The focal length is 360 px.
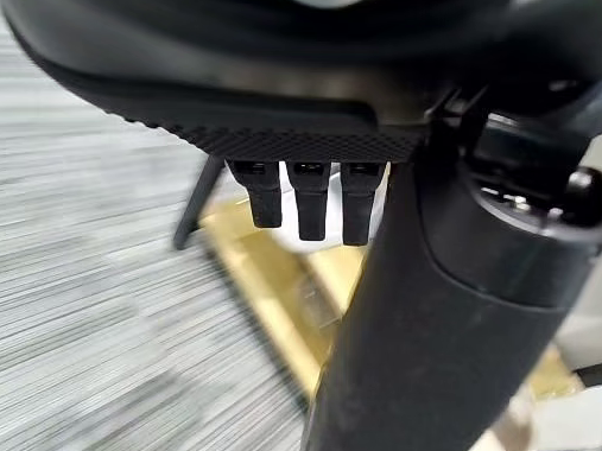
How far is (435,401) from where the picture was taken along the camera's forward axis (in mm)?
70

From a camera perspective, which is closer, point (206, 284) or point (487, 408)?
point (487, 408)

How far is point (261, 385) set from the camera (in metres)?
0.645

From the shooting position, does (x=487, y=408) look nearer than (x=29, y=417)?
Yes

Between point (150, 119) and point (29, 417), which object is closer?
point (150, 119)

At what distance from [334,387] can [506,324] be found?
47mm

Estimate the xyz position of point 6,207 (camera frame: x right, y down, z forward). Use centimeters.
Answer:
(-44.2, -2.8, 60.5)

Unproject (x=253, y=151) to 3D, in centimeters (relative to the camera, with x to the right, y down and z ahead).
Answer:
(-1.1, -1.8, 9.0)

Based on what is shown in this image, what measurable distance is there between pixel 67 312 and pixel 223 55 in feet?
2.087

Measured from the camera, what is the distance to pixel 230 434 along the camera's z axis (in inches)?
23.25

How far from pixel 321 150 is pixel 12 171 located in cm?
72.1

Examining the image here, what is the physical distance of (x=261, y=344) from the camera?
0.679 metres

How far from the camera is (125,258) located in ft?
2.121

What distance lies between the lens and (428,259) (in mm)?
58

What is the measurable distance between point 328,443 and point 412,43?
0.303 feet

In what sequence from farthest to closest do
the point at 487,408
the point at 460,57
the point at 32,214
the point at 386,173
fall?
the point at 32,214 → the point at 386,173 → the point at 487,408 → the point at 460,57

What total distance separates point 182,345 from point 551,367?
23.11 inches

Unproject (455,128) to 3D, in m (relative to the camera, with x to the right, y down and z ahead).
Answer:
(0.024, -0.015, 0.055)

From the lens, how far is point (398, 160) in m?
0.074

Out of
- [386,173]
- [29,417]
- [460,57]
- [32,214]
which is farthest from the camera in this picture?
[32,214]

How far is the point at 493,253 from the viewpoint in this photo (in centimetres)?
5.1

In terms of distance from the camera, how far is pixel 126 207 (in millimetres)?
688

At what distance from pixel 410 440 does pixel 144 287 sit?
2.059 feet
